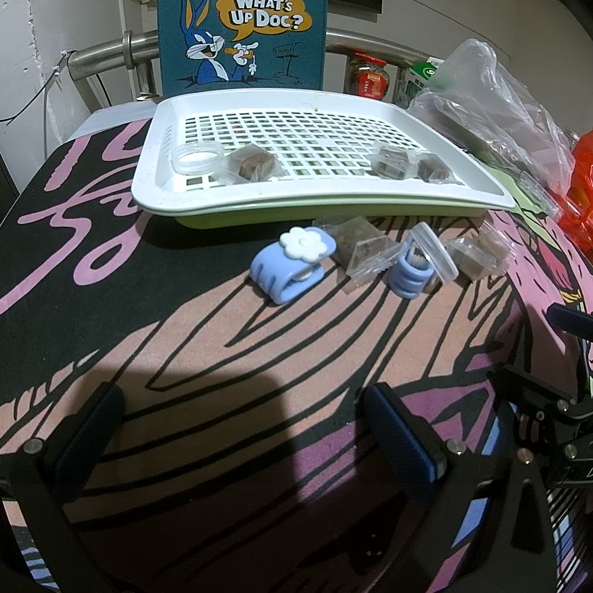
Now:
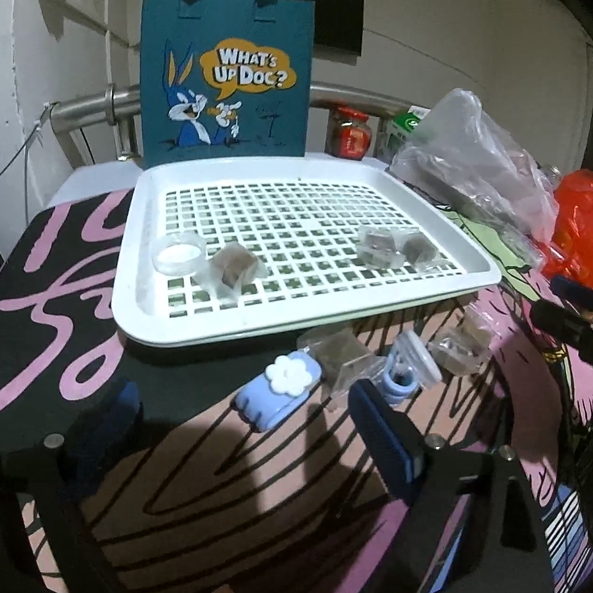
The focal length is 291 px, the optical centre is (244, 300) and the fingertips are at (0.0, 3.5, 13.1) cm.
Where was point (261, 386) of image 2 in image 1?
[276, 252]
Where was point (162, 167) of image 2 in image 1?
[181, 96]
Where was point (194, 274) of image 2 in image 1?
[212, 173]
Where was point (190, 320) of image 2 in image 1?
[206, 192]
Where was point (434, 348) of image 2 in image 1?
[450, 246]
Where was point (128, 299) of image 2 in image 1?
[147, 182]
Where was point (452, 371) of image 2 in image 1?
[469, 275]
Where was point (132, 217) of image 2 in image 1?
[152, 131]
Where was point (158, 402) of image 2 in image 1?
[171, 279]
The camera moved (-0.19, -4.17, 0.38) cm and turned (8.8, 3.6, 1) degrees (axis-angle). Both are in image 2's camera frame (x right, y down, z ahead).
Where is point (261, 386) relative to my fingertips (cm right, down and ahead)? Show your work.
Match in image 1: (276, 252)
Lens distortion: small
Without the rotation = (276, 252) rotated by (-8.8, -3.6, -1) degrees = (257, 297)
Shift in y = 297 - 386 = -89 px
Pixels from centre = 297 - 300 = -3 px
Depth = (focal length * move down - pixels from centre * move ahead) / shift = (291 * (-4.17) - (-3) * 0.38) / (-89) = (-1213.47 - (-1.14)) / (-89) = -1212.33 / (-89) = 13.6 cm
Right of the camera ~ 0.9 cm
Down from the camera ~ 4.2 cm
From the fingertips = (right, down, depth) - fingertips = (0.9, 4.2, 13.6) - (0.0, 3.5, 13.1) = (0.9, 0.7, 0.5) cm
Would the fingertips close on that exact spot? yes
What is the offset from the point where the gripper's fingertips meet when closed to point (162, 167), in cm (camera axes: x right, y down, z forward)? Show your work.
Match in image 1: (181, 96)
Lens distortion: too large to triangulate
Estimated depth ~ 29.9 cm
Right of the camera ~ -9.4 cm
Down from the camera ~ -15.3 cm
From the fingertips = (right, down, depth) - fingertips = (-9.4, -15.3, 29.9) - (0.0, 3.5, 13.1) = (-9.4, -18.8, 16.8) cm
Would the fingertips close on that exact spot? no
